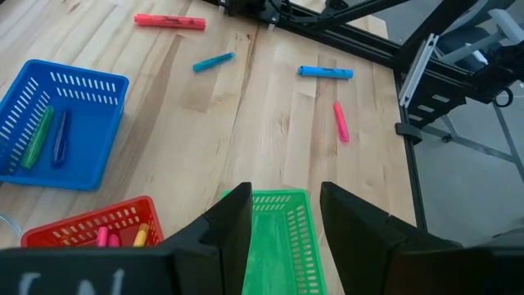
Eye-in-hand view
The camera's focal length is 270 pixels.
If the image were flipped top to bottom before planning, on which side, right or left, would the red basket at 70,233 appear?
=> left
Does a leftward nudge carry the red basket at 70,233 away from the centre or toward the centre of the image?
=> away from the centre
